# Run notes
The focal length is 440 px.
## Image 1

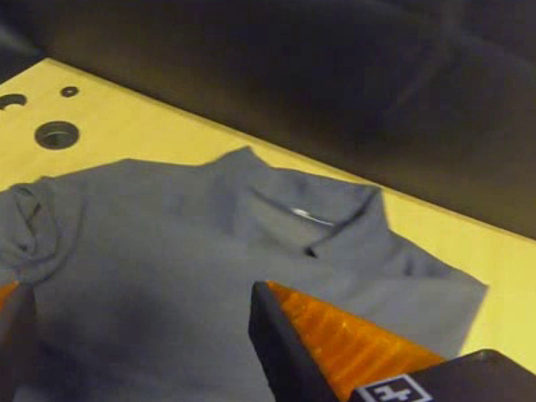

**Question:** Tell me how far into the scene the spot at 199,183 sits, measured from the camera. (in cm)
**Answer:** approx. 43.1 cm

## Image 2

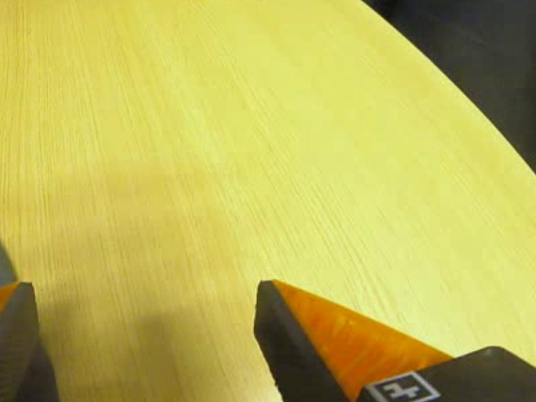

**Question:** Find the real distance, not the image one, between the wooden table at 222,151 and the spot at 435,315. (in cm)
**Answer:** approx. 22.1 cm

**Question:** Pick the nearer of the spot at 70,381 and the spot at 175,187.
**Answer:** the spot at 70,381

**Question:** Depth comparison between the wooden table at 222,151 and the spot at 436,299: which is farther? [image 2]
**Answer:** the wooden table at 222,151

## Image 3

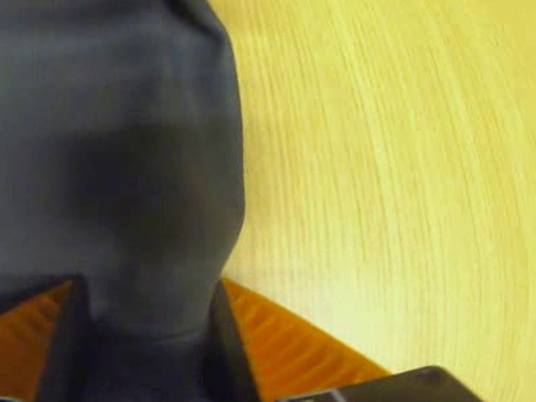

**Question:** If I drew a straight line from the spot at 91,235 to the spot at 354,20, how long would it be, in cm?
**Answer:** approx. 16.7 cm

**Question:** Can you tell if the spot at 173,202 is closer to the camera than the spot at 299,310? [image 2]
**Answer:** no

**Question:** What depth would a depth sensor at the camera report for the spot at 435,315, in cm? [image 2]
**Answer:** approx. 28.0 cm

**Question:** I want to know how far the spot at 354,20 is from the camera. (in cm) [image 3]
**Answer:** approx. 19.7 cm

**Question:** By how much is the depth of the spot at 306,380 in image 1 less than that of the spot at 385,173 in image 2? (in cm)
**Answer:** 24.1 cm

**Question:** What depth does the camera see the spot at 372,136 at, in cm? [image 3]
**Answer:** approx. 18.4 cm

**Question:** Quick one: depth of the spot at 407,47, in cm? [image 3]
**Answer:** approx. 20.0 cm

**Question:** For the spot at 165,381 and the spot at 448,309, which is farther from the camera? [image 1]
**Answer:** the spot at 448,309

